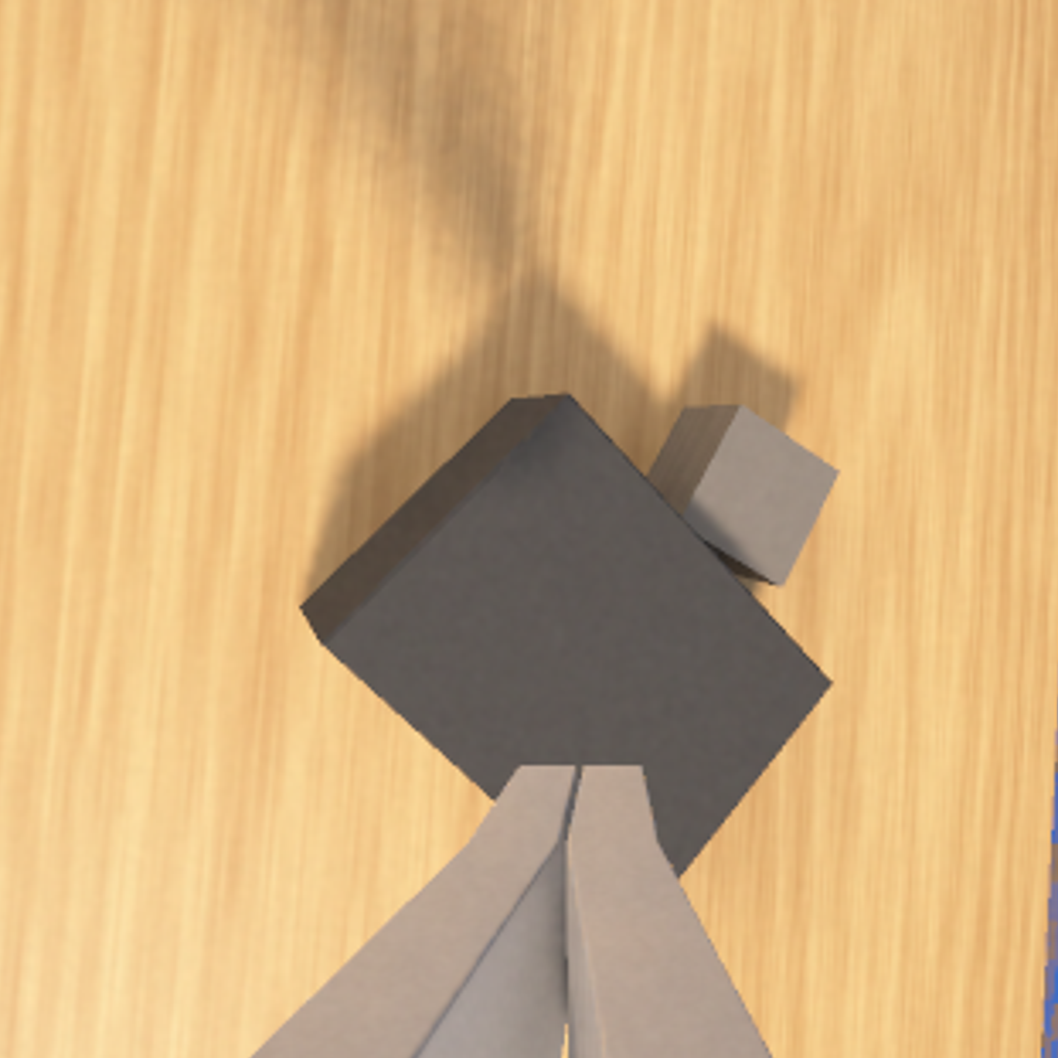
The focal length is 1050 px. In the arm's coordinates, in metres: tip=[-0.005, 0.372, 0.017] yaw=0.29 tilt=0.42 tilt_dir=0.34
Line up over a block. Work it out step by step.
Block: pixel (743, 488)
Spot straight below the gripper: (443, 706)
Gap right in the image: about 0.068 m
Gap up in the image: about 0.037 m
Image right, in the arm's axes = (cos(yaw), sin(yaw)) = (cos(0.29), sin(0.29)) = (0.958, 0.286)
Image up, in the arm's axes = (-sin(yaw), cos(yaw)) = (-0.286, 0.958)
Move = gap right * image right + gap up * image up = 0.068 * (0.958, 0.286) + 0.037 * (-0.286, 0.958) = (0.055, 0.055) m
New position = tip + move = (-0.005, 0.372) + (0.055, 0.055) = (0.050, 0.427) m
Distance to move = sqrt(0.055^2 + 0.055^2) = 0.078 m
Lined up before the move (within 0.02 m)? 0.078 >= 0.02, so no
